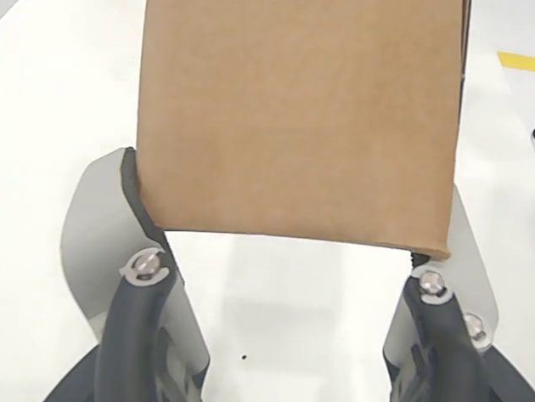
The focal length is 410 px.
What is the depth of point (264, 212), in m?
0.102
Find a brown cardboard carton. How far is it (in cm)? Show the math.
Pixel: (307, 13)
Endpoints: (145, 28), (463, 56)
Size in the image = sqrt((463 - 145)**2 + (56 - 28)**2) = 319 px
True size ~ 8.3 cm
Depth = focal length * true size / size in the image = 410 * 8.3 / 319 = 10.7 cm
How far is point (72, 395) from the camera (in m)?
0.079
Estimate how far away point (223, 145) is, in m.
0.103
